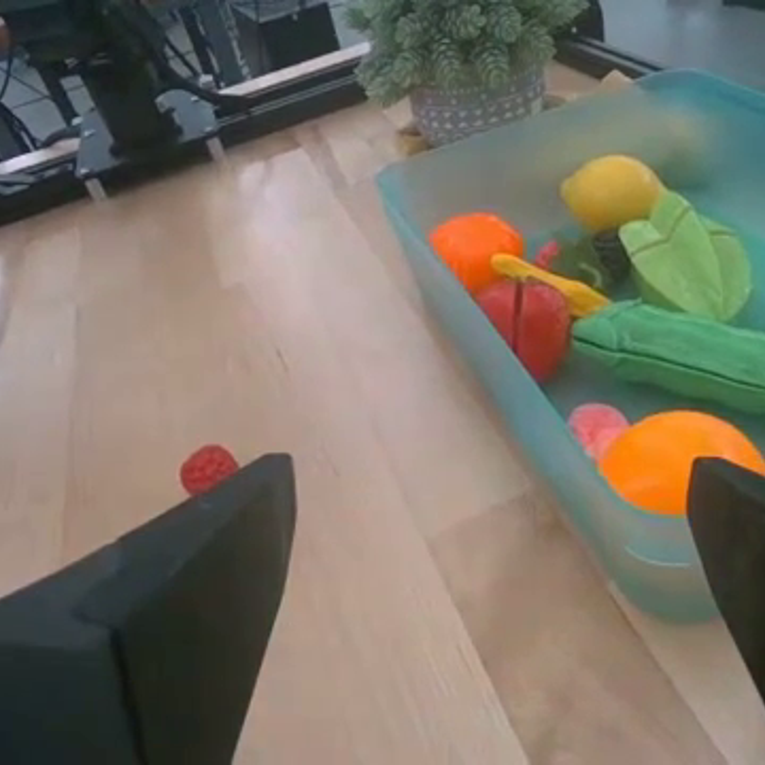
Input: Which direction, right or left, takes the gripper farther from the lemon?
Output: left
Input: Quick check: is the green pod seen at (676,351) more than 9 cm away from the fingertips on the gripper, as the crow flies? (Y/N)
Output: Y
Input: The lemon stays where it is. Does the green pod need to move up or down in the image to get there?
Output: up
